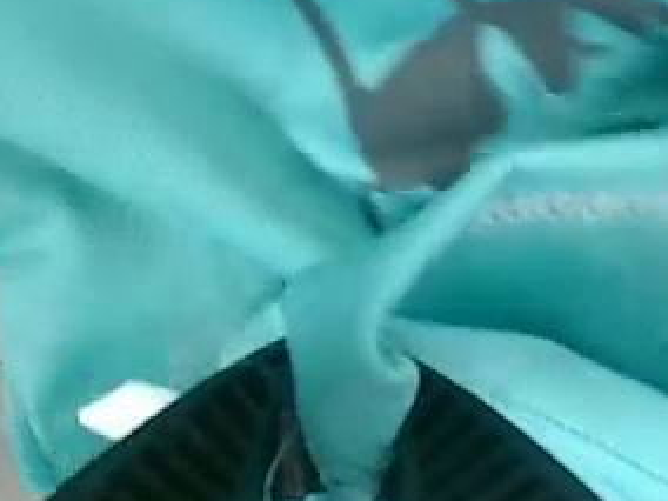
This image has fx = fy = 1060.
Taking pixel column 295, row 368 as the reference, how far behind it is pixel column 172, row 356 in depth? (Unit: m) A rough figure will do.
0.03
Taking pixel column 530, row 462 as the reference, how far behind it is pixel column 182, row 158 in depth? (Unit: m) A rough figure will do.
0.03
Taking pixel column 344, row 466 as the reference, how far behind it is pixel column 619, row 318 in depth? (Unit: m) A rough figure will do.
0.02
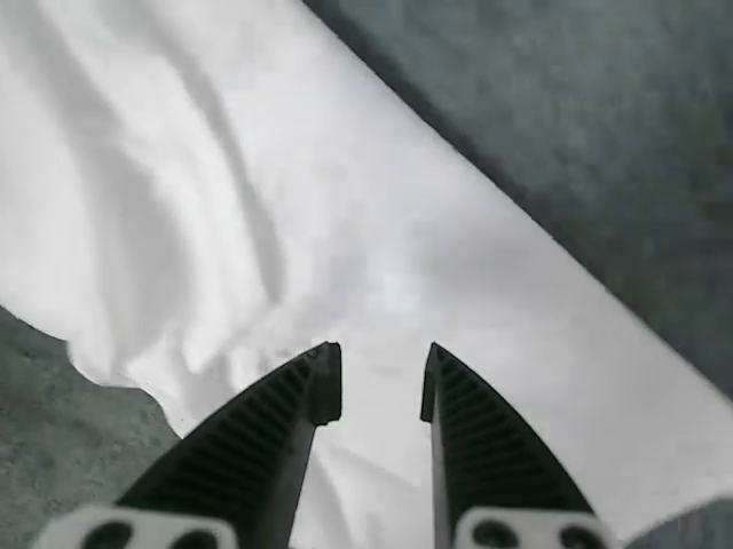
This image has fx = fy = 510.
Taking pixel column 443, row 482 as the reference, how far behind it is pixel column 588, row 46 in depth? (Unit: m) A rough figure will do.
0.05
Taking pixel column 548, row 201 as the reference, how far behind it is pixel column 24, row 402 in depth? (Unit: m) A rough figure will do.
0.04
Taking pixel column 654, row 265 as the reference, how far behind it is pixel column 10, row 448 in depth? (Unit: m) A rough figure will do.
0.04
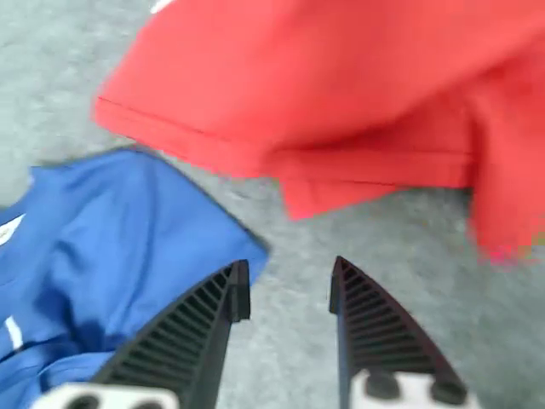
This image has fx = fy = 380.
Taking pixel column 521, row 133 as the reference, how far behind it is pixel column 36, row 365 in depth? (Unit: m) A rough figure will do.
0.03
